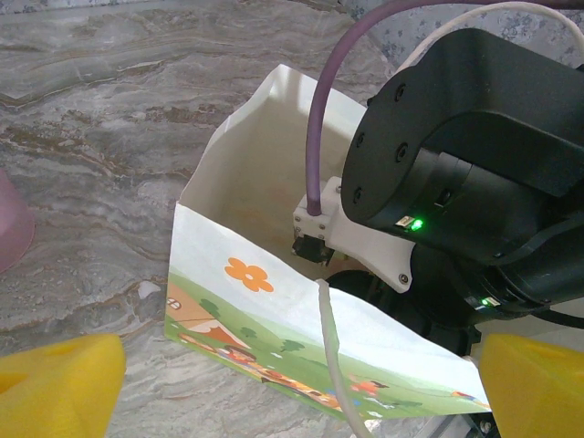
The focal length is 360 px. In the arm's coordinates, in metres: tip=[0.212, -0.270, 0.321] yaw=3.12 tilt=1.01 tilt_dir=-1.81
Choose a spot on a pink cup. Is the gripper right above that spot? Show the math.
Pink cup: pixel (16, 221)
Spot straight below the gripper: (199, 406)
Offset right in the picture ~ -0.188 m
Offset up in the picture ~ 0.146 m
Picture right, in the arm's axes = (cos(yaw), sin(yaw)) = (cos(3.12), sin(3.12)) = (-1.000, 0.022)
Picture up, in the arm's axes = (-sin(yaw), cos(yaw)) = (-0.022, -1.000)
Move = offset right * picture right + offset up * picture up = -0.188 * (-1.000, 0.022) + 0.146 * (-0.022, -1.000) = (0.185, -0.150) m
Goal = tip + move = (0.212, -0.270) + (0.185, -0.150) = (0.397, -0.420) m
Distance to move = sqrt(0.185**2 + (-0.150)**2) = 0.238 m
Lined up (within 0.02 m)? 0.238 >= 0.02, so no
